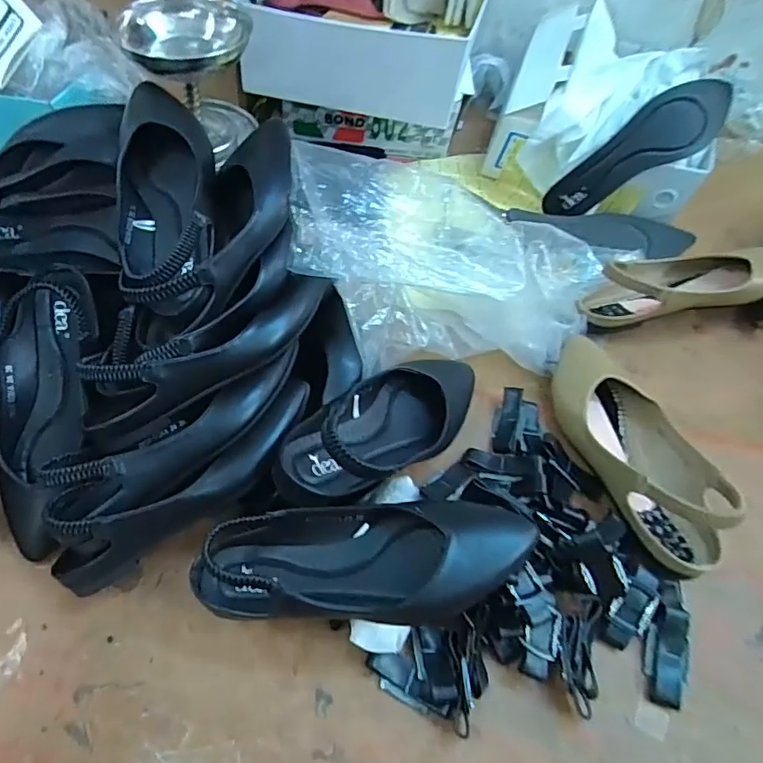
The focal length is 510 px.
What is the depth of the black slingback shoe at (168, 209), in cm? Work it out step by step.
Edges: (172, 95), (154, 309)
Physical size across the line of sight ≈ 17.9 cm
Size in pixels = √((172 - 154)² + (309 - 95)²) = 215 px
Depth = focal length × physical size / size in pixels = 510 × 17.9 / 215 = 42.5 cm
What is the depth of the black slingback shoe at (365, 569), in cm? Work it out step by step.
Edges: (193, 563), (523, 561)
Physical size across the line of sight ≈ 23.6 cm
Size in pixels = √((523 - 193)² + (563 - 561)²) = 330 px
Depth = focal length × physical size / size in pixels = 510 × 23.6 / 330 = 36.5 cm
